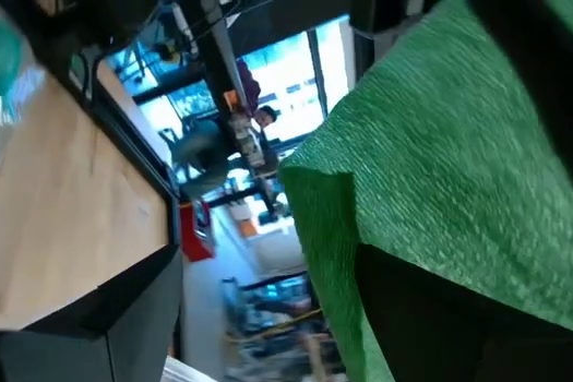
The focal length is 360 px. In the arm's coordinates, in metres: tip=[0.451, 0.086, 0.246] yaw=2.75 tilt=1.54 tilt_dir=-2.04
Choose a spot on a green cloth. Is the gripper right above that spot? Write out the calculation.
Green cloth: pixel (425, 178)
Where the gripper would land: left of the picture
Error right in the picture ≈ -0.002 m
Error up in the picture ≈ 0.013 m
Picture right, in the arm's axes = (cos(yaw), sin(yaw)) = (cos(2.75), sin(2.75)) = (-0.924, 0.382)
Picture up, in the arm's axes = (-sin(yaw), cos(yaw)) = (-0.382, -0.924)
Move = error right × picture right + error up × picture up = -0.002 × (-0.924, 0.382) + 0.013 × (-0.382, -0.924) = (-0.003, -0.013) m
New position = tip + move = (0.451, 0.086) + (-0.003, -0.013) = (0.448, 0.073) m
Distance to move = √((-0.003)² + (-0.013)²) = 0.013 m
Lined up (within 0.02 m)? 0.013 < 0.02, so yes
